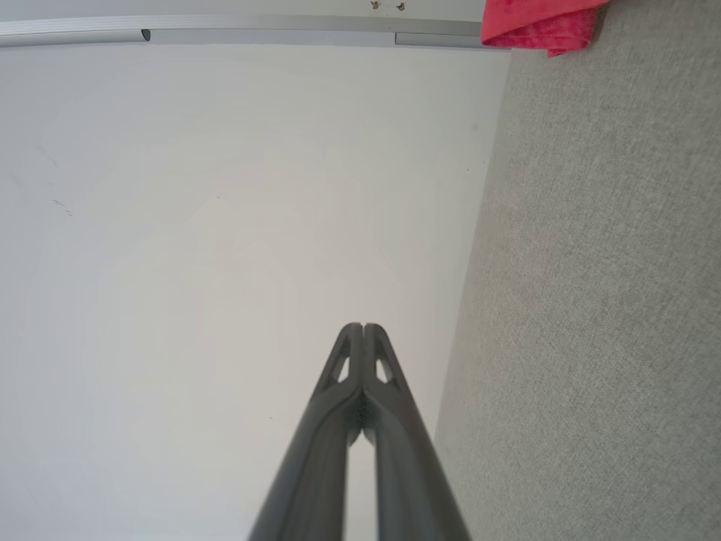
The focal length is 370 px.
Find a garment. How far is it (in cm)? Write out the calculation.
Position in the image: (537, 23)
Edge pixels: (481, 28), (594, 28)
Size in pixels = 594 - 481 = 113 px
True size ~ 6.5 cm
Depth = focal length * true size / size in pixels = 370 * 6.5 / 113 = 21.3 cm
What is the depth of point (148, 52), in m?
0.470
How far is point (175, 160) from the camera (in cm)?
53.2
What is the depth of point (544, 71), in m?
0.245
